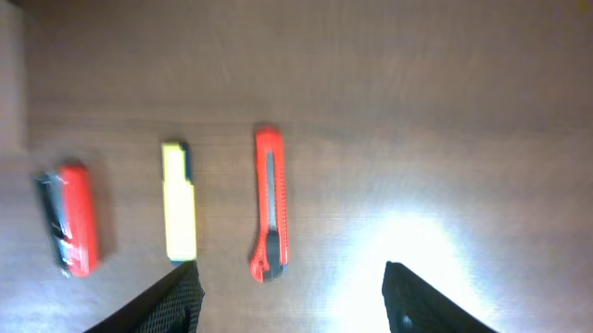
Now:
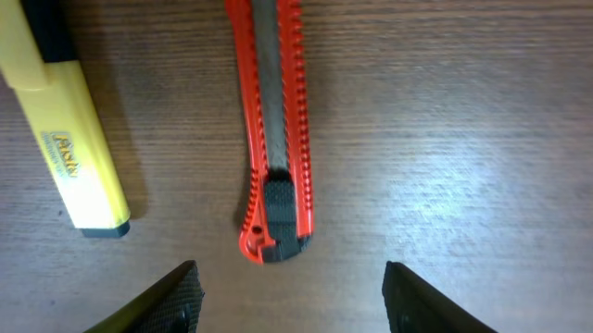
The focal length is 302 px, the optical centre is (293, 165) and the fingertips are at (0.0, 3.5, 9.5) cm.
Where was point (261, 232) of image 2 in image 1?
[263, 264]
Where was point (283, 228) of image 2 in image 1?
[274, 259]
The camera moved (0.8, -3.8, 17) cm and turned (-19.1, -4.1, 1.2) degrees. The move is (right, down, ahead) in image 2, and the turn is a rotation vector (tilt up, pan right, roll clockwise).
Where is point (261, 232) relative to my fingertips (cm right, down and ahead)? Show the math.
In image 1: (263, 264)
Lens distortion: small
With the camera's turn undone = (263, 264) rotated by (19.1, 4.1, -1.2) degrees = (287, 160)
Shift in y = 160 - 232 = -72 px
Pixels from centre = 160 - 165 = -5 px
Depth = (focal length * move down - pixels from centre * move ahead) / shift = (302 * (-3.8) - (-5) * 17) / (-72) = (-1147.6 - (-85)) / (-72) = -1062.6 / (-72) = 14.8 cm
Right of the camera = (x - centre x) * depth / focal length = (261 - 293) * 14.8 / 302 = -1.6 cm
Down from the camera = (y - centre y) * depth / focal length = (232 - 165) * 14.8 / 302 = 3.3 cm
From the fingertips = (right, down, depth) - fingertips = (-1.6, 3.3, 14.8) - (0.0, 3.5, 9.5) = (-1.6, -0.2, 5.3) cm
Is that point where the fingertips would close? no
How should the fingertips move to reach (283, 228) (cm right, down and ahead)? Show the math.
In image 1: (274, 259)
Lens distortion: small
With the camera's turn undone = (274, 259) rotated by (19.1, 4.1, -1.2) degrees = (297, 155)
Shift in y = 155 - 228 = -73 px
Pixels from centre = 155 - 165 = -10 px
Depth = (focal length * move down - pixels from centre * move ahead) / shift = (302 * (-3.8) - (-10) * 17) / (-73) = (-1147.6 - (-170)) / (-73) = -977.6 / (-73) = 13.4 cm
Right of the camera = (x - centre x) * depth / focal length = (283 - 293) * 13.4 / 302 = -0.4 cm
Down from the camera = (y - centre y) * depth / focal length = (228 - 165) * 13.4 / 302 = 2.8 cm
From the fingertips = (right, down, depth) - fingertips = (-0.4, 2.8, 13.4) - (0.0, 3.5, 9.5) = (-0.4, -0.7, 3.9) cm
Is that point where the fingertips would close? no
